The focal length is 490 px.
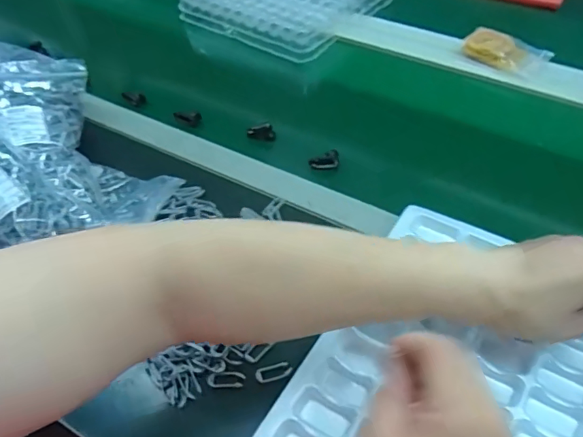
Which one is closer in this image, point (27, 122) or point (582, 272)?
point (582, 272)

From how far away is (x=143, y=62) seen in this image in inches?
45.25

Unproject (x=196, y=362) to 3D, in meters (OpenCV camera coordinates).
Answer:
(-0.082, 0.126, 0.414)

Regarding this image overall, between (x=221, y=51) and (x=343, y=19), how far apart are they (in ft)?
0.690

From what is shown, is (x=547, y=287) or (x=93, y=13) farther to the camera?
(x=93, y=13)

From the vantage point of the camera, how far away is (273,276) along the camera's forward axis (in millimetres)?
322

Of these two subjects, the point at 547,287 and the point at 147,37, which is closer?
the point at 547,287

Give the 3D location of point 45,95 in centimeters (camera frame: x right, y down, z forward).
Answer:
(-27.4, -13.5, 57.5)

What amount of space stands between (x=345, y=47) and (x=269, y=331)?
1.834 ft

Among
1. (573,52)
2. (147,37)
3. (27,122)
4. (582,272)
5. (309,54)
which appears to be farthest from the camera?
(147,37)

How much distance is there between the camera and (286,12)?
766 mm

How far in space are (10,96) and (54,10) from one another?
765 mm

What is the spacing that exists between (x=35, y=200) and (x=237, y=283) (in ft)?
0.851

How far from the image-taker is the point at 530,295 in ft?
1.106

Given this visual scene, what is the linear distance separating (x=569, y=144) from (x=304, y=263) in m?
0.580

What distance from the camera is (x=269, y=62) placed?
2.639ft

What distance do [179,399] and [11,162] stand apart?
0.277m

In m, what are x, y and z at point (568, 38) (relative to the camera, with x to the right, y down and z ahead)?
(0.465, -0.297, 0.828)

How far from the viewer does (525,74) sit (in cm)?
67.5

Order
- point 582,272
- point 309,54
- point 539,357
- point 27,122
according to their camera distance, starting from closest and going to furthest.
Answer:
1. point 582,272
2. point 539,357
3. point 27,122
4. point 309,54

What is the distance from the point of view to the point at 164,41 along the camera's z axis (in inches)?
41.23

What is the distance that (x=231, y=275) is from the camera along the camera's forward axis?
0.315 meters

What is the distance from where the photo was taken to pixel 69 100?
59.1cm
